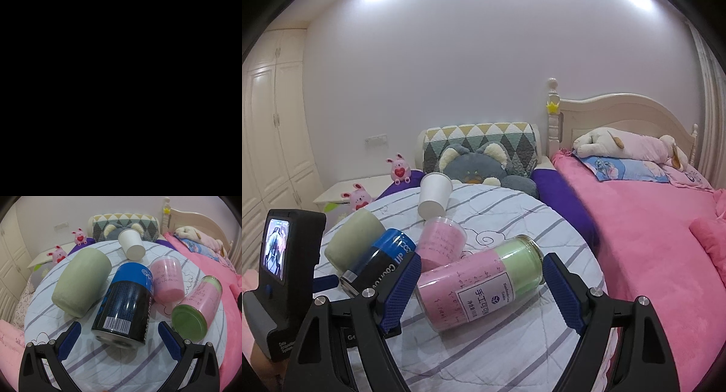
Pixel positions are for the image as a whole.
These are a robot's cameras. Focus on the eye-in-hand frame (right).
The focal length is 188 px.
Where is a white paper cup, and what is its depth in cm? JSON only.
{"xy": [434, 196], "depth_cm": 33.4}
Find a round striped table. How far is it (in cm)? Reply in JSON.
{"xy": [505, 347], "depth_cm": 14.4}
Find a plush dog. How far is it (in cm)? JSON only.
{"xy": [629, 145], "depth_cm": 81.2}
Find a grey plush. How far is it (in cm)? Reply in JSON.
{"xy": [478, 169], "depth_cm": 88.6}
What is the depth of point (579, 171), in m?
0.871
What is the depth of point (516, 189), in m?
0.828
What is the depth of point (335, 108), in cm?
103.9
